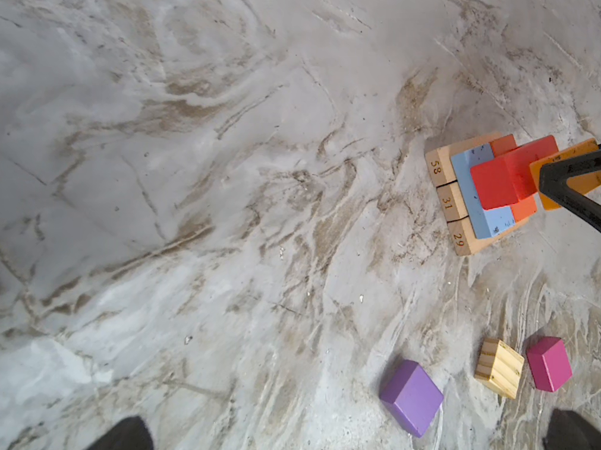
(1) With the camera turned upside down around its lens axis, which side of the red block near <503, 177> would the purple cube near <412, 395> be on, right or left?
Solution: right
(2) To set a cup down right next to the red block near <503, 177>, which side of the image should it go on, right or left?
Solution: right
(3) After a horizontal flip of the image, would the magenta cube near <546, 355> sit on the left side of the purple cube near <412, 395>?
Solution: yes
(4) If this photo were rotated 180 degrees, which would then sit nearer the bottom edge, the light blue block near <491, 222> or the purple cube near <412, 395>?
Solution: the light blue block
